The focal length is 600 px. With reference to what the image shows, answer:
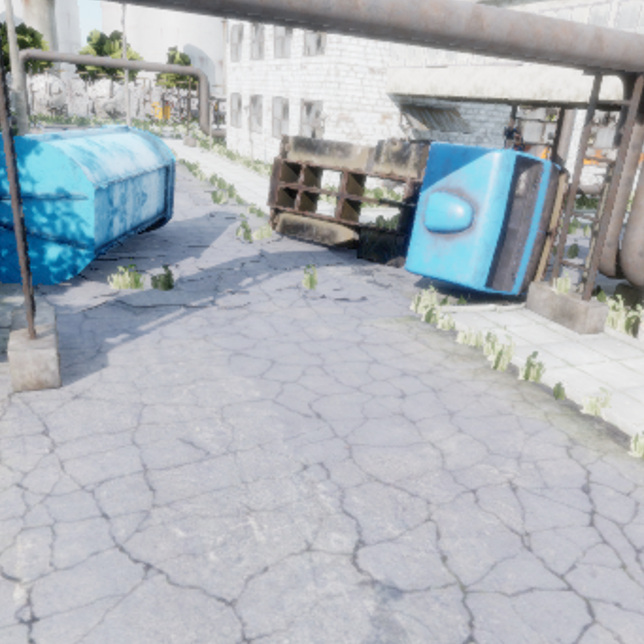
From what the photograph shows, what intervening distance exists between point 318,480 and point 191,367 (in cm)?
345

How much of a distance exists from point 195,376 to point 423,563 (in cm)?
472

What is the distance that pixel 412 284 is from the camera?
14.7m

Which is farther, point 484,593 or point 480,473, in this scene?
point 480,473

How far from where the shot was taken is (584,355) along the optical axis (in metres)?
10.8

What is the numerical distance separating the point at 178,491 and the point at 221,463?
0.68 metres

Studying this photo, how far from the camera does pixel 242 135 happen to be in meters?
40.8

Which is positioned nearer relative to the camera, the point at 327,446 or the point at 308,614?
the point at 308,614

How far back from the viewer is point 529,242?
13068 mm

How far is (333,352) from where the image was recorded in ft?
33.5

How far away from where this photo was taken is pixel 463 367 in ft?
32.6

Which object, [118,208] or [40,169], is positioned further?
[118,208]

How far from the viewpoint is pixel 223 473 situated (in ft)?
21.8

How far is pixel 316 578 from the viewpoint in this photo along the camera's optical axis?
5.18m

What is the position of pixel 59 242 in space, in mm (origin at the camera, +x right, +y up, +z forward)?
(-5097, 1492, 12262)

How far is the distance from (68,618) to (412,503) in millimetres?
3394

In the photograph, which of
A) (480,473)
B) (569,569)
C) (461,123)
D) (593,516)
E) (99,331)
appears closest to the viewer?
(569,569)

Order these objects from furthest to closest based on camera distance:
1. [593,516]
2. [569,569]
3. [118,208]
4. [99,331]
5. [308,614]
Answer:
[118,208]
[99,331]
[593,516]
[569,569]
[308,614]

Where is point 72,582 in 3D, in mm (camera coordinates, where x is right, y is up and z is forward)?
(-2075, -2197, 5019)

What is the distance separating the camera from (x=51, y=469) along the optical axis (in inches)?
258

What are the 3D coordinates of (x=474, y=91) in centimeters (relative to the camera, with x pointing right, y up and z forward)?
(560, 825, 2232)

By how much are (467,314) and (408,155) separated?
16.8 ft

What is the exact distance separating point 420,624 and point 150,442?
3.86 meters
